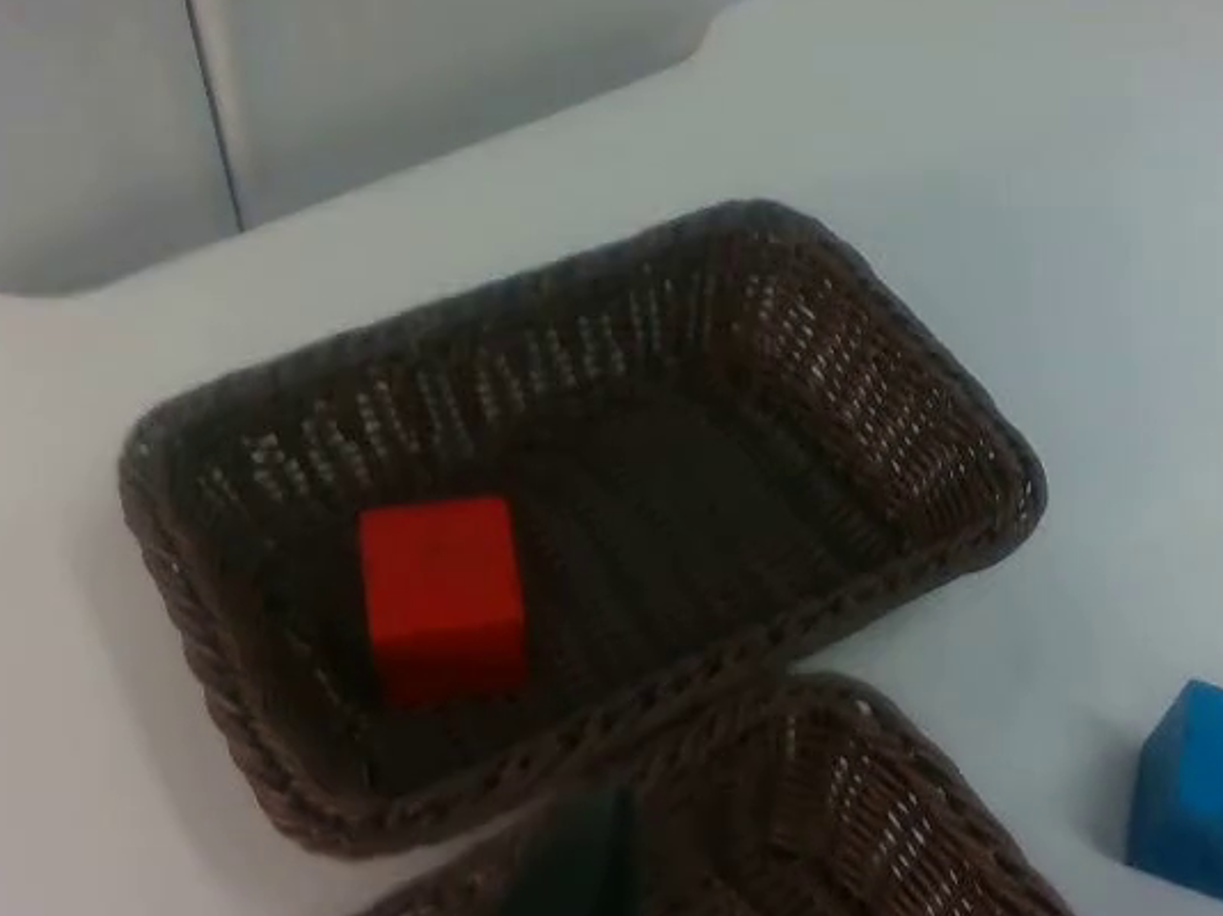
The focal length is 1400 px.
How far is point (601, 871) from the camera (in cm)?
12.2
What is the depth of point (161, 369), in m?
0.592
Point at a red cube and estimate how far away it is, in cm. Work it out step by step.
Pixel: (445, 598)
Endpoints: (433, 504), (454, 697)
Size in the image = sqrt((454 - 433)^2 + (697 - 504)^2) = 194 px
True size: about 6.7 cm
Depth = focal length * true size / size in the image = 1400 * 6.7 / 194 = 48.4 cm
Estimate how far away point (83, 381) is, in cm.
58.6
